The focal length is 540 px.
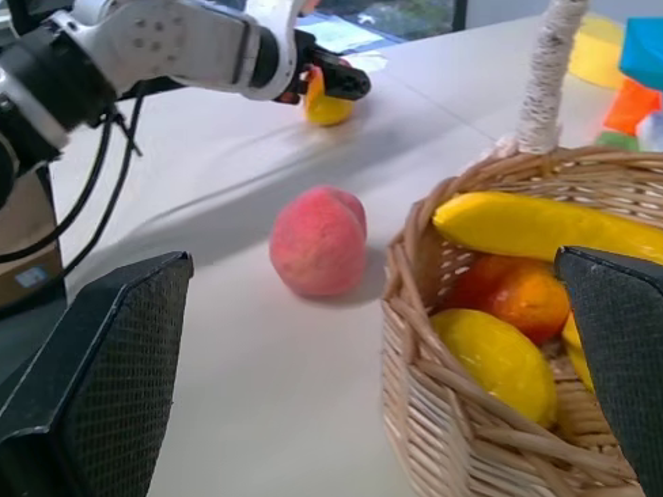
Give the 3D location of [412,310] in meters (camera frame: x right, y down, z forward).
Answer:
(0.031, 0.023, 0.203)

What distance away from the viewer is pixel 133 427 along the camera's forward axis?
70 millimetres

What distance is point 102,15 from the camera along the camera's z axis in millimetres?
302

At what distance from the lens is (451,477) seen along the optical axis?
19.6 cm

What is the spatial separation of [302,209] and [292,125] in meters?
0.257

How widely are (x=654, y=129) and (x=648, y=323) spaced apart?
433mm

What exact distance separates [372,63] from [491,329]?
0.527 meters

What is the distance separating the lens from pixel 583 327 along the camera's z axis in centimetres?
9.6

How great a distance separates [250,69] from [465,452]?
0.320 metres

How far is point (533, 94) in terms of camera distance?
27.0 cm

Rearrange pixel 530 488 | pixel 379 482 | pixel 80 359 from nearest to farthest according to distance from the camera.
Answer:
pixel 80 359
pixel 530 488
pixel 379 482

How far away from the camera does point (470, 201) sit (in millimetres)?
258

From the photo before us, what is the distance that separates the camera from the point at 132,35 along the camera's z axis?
0.316 meters

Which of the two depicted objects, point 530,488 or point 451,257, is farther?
point 451,257

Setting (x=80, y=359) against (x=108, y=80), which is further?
(x=108, y=80)

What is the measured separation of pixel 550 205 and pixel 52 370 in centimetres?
25.6

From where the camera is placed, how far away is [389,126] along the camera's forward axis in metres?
0.561

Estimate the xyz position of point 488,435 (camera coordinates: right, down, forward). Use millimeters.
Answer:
(49, 58, 166)

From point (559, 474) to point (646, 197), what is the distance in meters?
0.186

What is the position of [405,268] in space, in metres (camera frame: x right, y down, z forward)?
(0.031, 0.008, 0.225)

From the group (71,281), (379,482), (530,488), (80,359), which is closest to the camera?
(80,359)

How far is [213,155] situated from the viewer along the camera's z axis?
1.703 ft

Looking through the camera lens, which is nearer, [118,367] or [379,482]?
[118,367]
